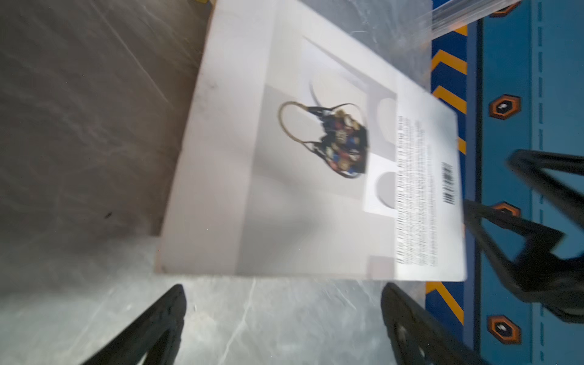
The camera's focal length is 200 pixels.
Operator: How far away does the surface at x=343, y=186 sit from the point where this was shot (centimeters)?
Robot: It's roughly 13.9 centimeters from the lens.
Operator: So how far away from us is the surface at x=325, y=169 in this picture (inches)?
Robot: 5.3 inches, roughly.
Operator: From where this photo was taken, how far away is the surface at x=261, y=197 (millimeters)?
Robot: Somewhere near 109 millimeters.
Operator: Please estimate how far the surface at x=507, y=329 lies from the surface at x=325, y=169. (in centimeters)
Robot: Straight line: 51.9 centimeters.
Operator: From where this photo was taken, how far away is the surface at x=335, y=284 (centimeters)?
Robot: About 23.8 centimeters from the camera.
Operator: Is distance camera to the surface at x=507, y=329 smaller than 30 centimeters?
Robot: No.
